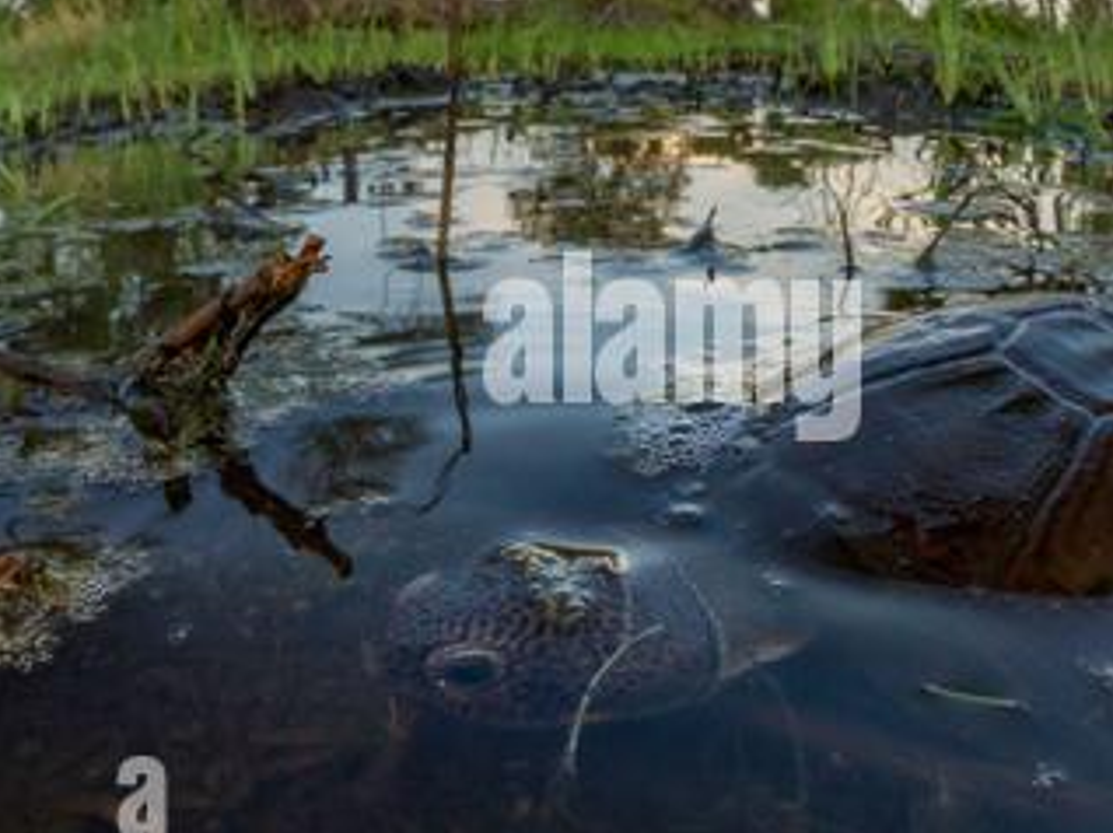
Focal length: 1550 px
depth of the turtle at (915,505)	73.5 centimetres
